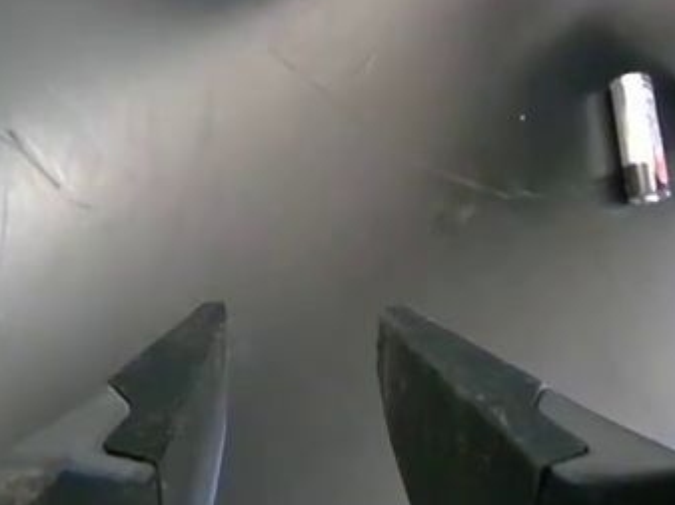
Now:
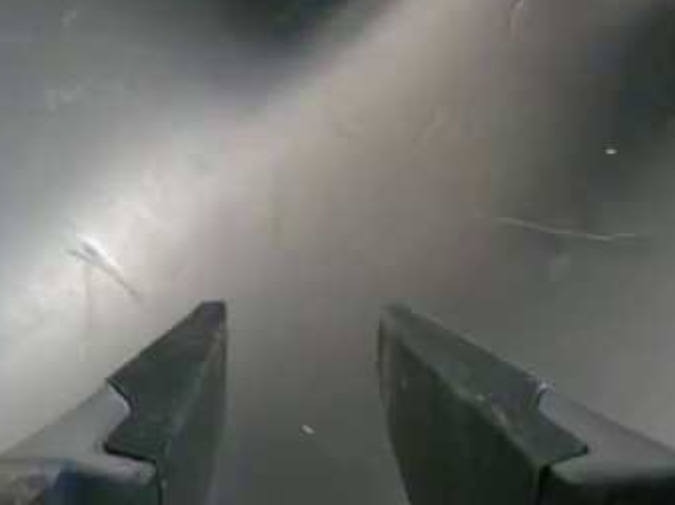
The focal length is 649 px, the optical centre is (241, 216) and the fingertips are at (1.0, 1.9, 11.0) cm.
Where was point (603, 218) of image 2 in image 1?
[509, 177]
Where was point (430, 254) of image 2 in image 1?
[353, 192]
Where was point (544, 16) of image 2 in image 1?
out of view
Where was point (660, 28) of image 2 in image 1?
[578, 15]
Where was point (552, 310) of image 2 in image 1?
[456, 257]
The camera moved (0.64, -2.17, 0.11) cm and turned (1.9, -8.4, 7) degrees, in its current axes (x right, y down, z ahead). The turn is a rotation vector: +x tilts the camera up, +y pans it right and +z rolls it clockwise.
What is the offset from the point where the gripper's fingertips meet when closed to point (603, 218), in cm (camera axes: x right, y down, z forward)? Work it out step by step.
Match in image 1: (509, 177)
Lens distortion: small
Without the rotation = (509, 177) rotated by (-1.9, 8.4, -7) degrees = (621, 156)
Shift in y = 156 - 218 = -62 px
Pixels from centre = 156 - 216 = -60 px
Depth = (focal length × move down - pixels from centre × move ahead) / shift = (649 × (-2.17) - (-60) × 0.11) / (-62) = (-1408.33 - (-6.6)) / (-62) = -1401.73 / (-62) = 22.6 cm
Right of the camera ≈ 12.8 cm
Down from the camera ≈ 0.1 cm
From the fingertips = (right, down, depth) - fingertips = (12.8, 0.1, 22.6) - (1.0, 1.9, 11.0) = (11.8, -1.8, 11.6) cm
Would closing now pinch that exact spot? no
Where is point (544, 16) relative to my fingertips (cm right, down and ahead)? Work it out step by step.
Match in image 1: out of view, so can't triangulate
Depth ≈ 24.3 cm
Right of the camera ≈ 11.5 cm
Down from the camera ≈ -7.5 cm
From the fingertips = (right, down, depth) - fingertips = (11.5, -7.5, 24.3) - (1.0, 1.9, 11.0) = (10.5, -9.4, 13.3) cm
Would closing now pinch that exact spot? no
